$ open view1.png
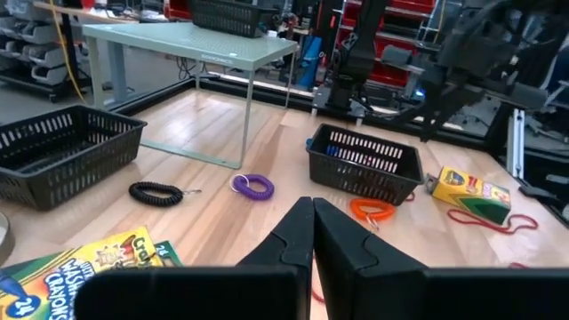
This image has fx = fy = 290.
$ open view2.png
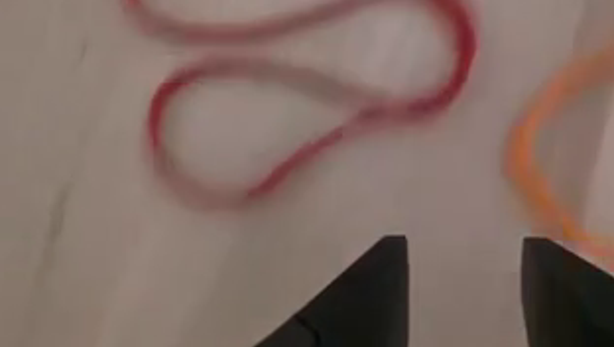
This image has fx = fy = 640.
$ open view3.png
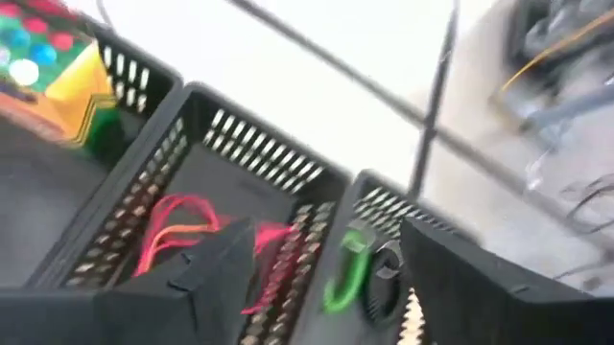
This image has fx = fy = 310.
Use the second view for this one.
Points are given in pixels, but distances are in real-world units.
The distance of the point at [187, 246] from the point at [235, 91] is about 3 cm.
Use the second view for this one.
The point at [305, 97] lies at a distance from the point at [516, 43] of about 5 cm.
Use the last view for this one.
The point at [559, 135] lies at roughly 199 cm from the camera.
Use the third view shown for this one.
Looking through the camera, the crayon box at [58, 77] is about 10 cm away.
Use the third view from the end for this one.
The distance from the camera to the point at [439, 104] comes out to 36 cm.
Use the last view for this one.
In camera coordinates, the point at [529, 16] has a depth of 219 cm.
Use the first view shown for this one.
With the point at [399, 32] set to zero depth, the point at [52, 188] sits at -318 cm.
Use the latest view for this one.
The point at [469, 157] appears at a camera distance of 180 cm.
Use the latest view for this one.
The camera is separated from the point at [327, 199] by 20 cm.
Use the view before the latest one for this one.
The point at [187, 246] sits 14 cm from the camera.
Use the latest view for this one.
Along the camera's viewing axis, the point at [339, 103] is 145 cm out.
